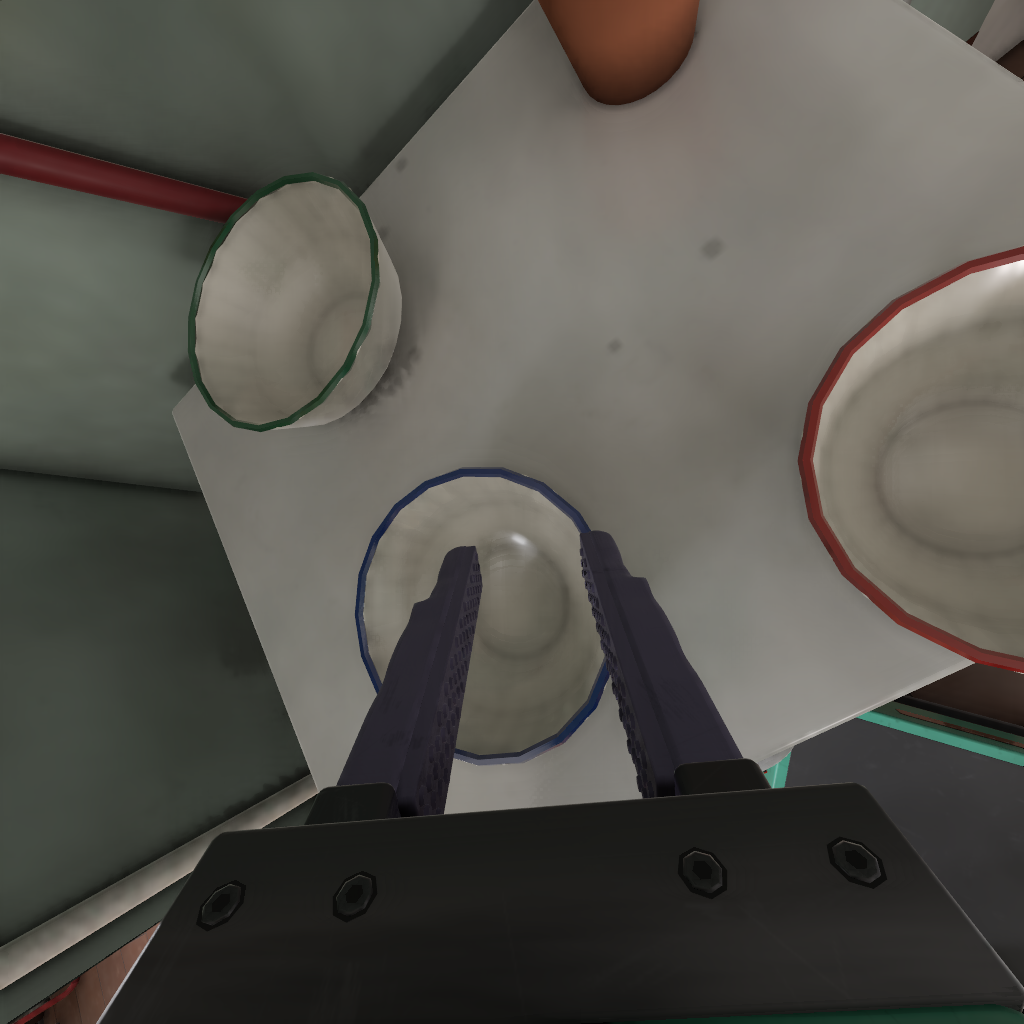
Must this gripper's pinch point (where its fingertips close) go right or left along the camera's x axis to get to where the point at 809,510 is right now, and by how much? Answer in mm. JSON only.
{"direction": "right", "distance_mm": 110}

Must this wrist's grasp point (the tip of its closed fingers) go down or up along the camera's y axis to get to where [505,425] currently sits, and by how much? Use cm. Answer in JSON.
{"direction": "up", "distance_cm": 7.5}

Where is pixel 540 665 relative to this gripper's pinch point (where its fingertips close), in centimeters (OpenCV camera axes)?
(1.0, 7.3, 10.2)

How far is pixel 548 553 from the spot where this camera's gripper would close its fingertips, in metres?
0.110

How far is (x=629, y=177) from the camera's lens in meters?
0.283

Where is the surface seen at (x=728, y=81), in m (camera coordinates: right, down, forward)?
(0.125, -0.248, 0.264)

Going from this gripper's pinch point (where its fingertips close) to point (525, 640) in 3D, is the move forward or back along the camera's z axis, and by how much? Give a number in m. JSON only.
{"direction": "forward", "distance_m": 0.114}

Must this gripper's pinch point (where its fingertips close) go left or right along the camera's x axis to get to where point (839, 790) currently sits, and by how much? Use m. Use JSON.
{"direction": "right", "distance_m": 0.031}

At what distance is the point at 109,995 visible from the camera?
1.484 meters

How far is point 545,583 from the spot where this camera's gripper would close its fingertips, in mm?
116

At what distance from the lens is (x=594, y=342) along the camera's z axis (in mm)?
283

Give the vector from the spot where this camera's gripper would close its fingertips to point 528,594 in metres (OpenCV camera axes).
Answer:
(0.004, 0.034, 0.116)

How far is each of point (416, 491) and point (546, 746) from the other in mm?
144

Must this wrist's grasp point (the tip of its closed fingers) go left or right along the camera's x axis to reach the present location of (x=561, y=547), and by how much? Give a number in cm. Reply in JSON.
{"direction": "right", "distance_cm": 2.2}

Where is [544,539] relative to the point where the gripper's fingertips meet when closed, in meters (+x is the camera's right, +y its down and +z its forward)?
(0.013, -0.001, 0.104)

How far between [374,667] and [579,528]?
5.54 inches

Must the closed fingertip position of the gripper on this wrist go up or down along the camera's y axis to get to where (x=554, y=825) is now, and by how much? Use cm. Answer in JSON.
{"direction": "down", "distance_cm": 1.9}

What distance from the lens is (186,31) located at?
0.286 metres

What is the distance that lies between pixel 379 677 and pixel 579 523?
0.467 ft

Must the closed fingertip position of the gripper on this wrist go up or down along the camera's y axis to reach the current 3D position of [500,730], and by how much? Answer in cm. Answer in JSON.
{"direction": "down", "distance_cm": 9.8}
